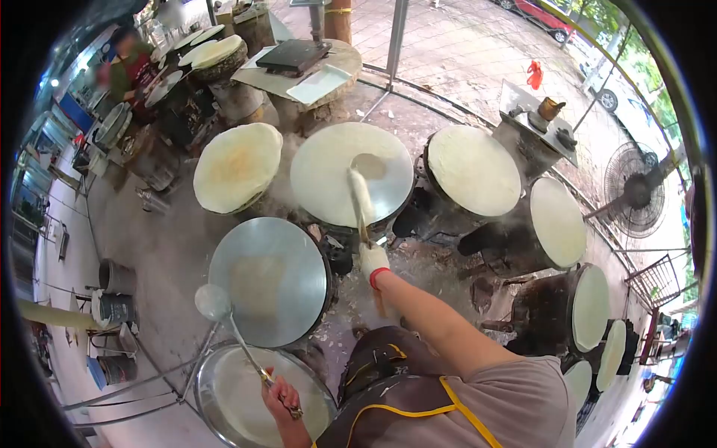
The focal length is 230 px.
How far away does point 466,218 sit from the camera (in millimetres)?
726

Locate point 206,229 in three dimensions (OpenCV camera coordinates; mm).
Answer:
(-1193, 14, 1492)

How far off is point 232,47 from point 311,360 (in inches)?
79.50

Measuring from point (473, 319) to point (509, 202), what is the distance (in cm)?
101.9

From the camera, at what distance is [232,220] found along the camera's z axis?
5.028ft

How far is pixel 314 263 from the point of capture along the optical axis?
0.63 metres

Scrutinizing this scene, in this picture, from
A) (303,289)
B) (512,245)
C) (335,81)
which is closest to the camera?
(303,289)

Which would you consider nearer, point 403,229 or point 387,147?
point 387,147

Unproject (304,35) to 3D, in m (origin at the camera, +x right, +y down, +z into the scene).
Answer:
(-0.822, -2.817, 2.401)

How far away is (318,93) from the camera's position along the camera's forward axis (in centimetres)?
94.1

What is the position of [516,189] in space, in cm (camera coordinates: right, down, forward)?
(59.4, -14.6, 71.5)

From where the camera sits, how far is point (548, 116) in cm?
71.2

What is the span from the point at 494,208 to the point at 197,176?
1.10 metres

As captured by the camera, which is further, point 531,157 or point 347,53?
point 347,53

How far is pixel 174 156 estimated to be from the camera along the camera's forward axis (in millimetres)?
1510

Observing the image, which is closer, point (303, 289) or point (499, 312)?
point (303, 289)

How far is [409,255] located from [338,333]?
0.69 m

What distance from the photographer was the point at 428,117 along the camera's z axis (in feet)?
6.22

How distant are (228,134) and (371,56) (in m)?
2.59

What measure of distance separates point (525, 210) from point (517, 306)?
0.67m

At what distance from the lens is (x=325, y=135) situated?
75.0cm

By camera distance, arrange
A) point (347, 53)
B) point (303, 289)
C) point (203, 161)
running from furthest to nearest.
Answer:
1. point (347, 53)
2. point (203, 161)
3. point (303, 289)

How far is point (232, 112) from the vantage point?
1.55 meters
